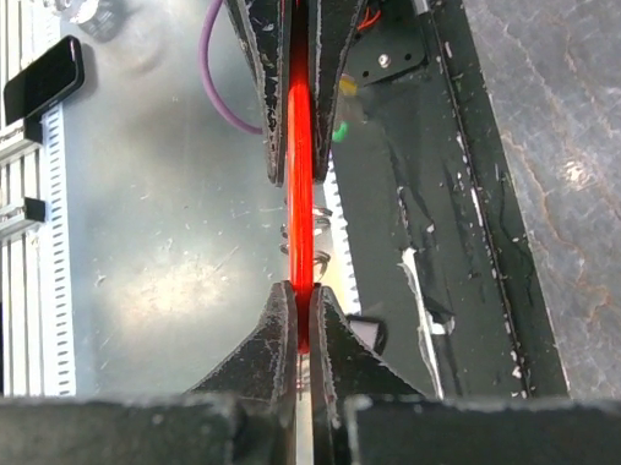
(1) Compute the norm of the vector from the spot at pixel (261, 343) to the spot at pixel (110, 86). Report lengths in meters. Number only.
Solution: 0.620
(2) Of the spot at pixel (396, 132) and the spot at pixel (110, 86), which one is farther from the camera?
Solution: spot at pixel (110, 86)
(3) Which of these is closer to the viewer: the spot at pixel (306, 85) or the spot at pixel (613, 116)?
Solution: spot at pixel (306, 85)
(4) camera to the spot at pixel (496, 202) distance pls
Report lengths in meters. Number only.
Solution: 0.418
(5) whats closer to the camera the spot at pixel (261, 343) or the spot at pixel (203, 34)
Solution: spot at pixel (261, 343)
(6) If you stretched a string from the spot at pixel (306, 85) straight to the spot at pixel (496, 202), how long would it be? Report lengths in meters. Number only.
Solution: 0.310
